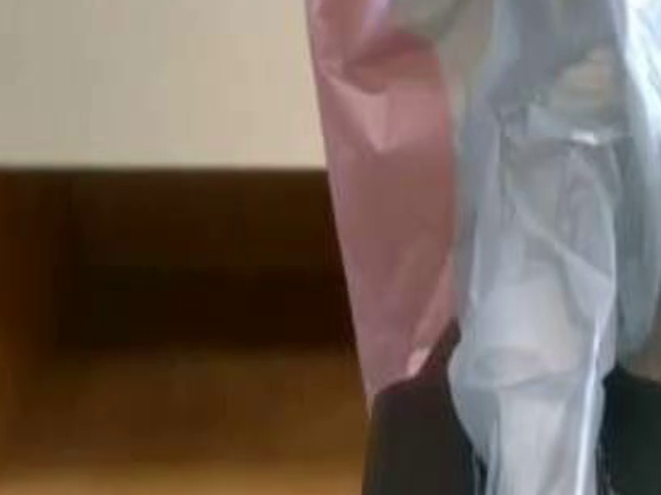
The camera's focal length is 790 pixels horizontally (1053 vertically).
how far is pixel [295, 148] from pixel [23, 235] in real life
A) 12.0 inches
B) 6.4 inches

A

how far is pixel [235, 330] from pixel [161, 479] in real life
A) 3.2 inches
B) 5.6 inches

B

how far is pixel [108, 431] from pixel [106, 60] in real life
A) 10.8 inches
B) 16.2 inches

A

Estimate the distance between the camera and pixel [123, 219].
A) 56.5 inches
B) 28.2 inches

B

Pixel [235, 330] further away than pixel [106, 60]?
A) Yes
B) No

A

At what distance from the camera does pixel [161, 479] appear?
A) 10.1 inches
B) 21.4 inches

B

How far is pixel [108, 431] from me, looking through this camera?
A) 38.5 inches
B) 22.8 inches
C) 13.5 inches

B

distance from camera to pixel [23, 235]?
A) 8.1 inches
B) 23.8 inches
C) 13.9 inches

B

